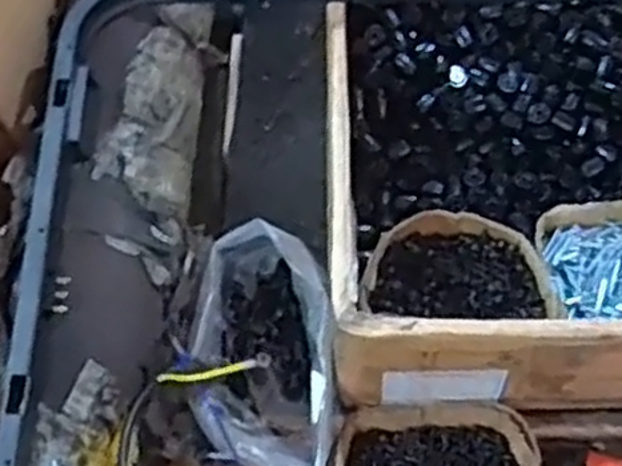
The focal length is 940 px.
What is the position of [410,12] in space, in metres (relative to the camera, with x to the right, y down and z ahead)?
(0.102, -0.224, 0.940)

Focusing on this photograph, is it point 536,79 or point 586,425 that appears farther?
point 536,79

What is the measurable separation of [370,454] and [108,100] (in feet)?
1.204

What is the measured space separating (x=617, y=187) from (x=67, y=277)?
1.661 feet

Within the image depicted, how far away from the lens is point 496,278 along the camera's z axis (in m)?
0.823

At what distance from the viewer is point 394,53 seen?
93.0cm

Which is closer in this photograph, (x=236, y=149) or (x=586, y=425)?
(x=586, y=425)

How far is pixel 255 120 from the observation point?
995 mm

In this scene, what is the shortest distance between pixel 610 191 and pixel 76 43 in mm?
498

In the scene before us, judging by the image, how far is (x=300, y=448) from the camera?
82.1 cm

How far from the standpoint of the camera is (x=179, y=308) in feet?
2.531

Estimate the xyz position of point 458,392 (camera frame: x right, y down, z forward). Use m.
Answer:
(0.125, 0.134, 0.787)

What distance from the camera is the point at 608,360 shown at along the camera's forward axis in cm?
72.8

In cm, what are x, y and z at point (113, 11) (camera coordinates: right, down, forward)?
(-16.1, -18.3, 78.6)

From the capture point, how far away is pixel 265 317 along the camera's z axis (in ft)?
2.879

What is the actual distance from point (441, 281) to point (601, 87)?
264 mm

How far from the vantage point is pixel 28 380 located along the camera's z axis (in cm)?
63.1

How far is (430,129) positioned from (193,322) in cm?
29.8

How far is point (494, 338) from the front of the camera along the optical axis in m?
0.692

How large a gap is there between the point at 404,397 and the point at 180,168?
0.267 m
